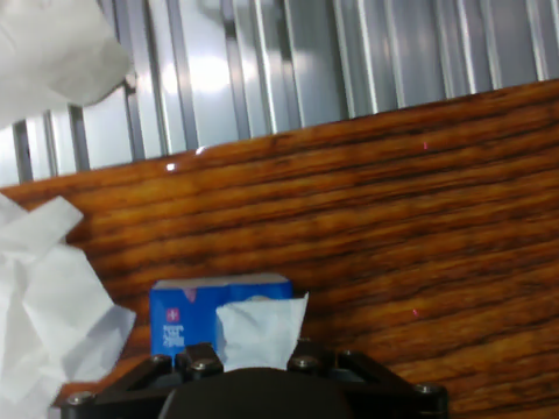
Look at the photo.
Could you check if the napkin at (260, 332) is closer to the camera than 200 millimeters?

no

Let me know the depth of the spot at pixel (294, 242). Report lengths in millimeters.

389

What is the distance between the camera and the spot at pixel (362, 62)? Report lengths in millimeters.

404

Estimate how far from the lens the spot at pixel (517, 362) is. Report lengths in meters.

0.405

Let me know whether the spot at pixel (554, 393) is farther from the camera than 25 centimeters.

yes

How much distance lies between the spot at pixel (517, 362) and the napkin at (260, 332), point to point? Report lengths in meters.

0.210

